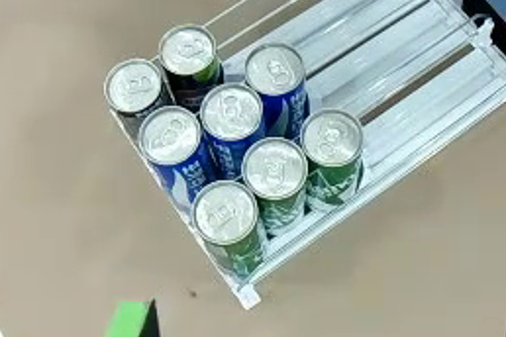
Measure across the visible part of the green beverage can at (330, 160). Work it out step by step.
Real size ~ 4.2 cm
Edges: (308, 160), (361, 160)
Apparent size = 361 - 308 = 53 px
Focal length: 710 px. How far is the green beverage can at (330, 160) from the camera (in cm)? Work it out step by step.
Depth = focal length * real size / apparent size = 710 * 4.2 / 53 = 56.3 cm
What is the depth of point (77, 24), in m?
0.770
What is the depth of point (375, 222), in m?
0.683
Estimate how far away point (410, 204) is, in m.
0.691
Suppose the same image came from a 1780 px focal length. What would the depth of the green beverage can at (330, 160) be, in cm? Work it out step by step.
Depth = focal length * real size / apparent size = 1780 * 4.2 / 53 = 141.1 cm
